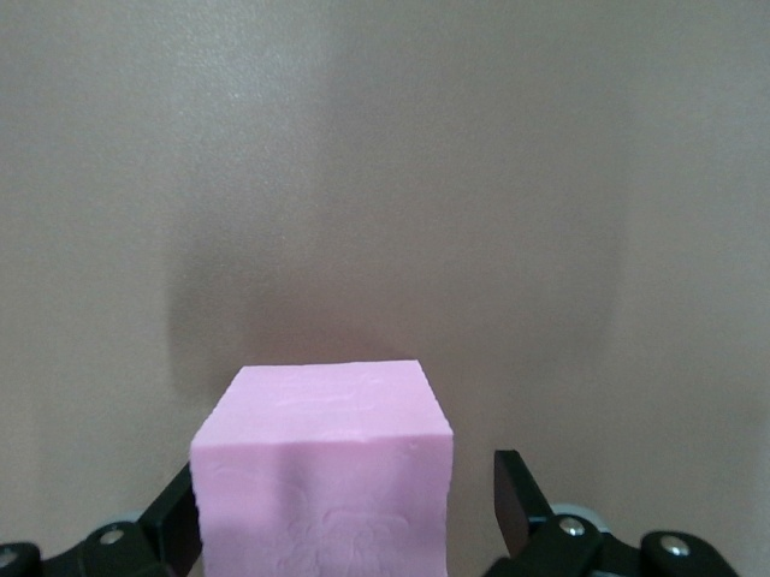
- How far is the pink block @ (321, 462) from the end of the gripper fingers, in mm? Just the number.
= 59
